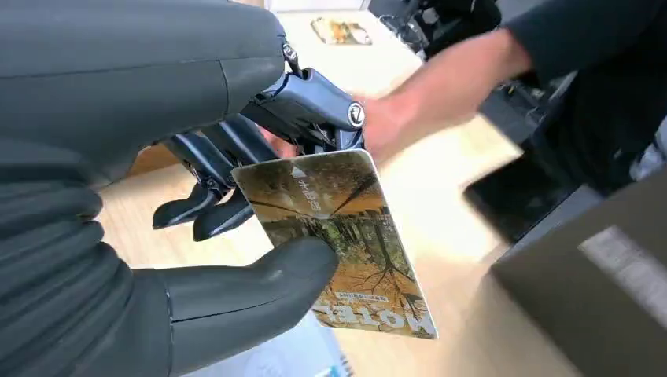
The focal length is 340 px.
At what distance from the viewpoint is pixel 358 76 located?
0.471 m

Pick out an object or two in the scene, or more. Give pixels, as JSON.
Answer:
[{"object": "hotel key card", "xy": [337, 243]}]
